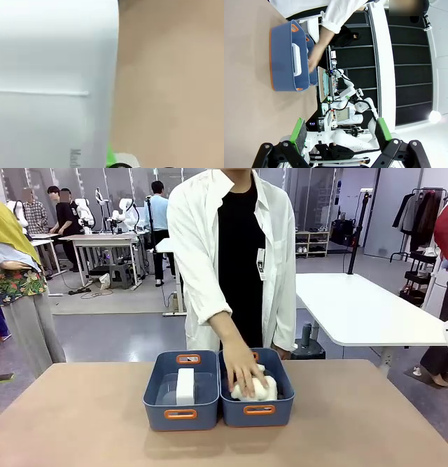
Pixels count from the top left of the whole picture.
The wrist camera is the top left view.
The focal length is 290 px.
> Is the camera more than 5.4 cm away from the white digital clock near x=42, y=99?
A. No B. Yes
B
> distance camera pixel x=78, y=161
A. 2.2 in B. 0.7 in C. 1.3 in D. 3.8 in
D
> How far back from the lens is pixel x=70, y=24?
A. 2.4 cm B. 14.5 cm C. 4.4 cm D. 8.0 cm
D
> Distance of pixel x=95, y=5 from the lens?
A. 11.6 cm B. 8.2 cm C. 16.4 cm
B
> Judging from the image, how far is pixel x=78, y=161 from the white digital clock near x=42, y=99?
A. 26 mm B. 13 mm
A
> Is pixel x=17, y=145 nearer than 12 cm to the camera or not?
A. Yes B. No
A
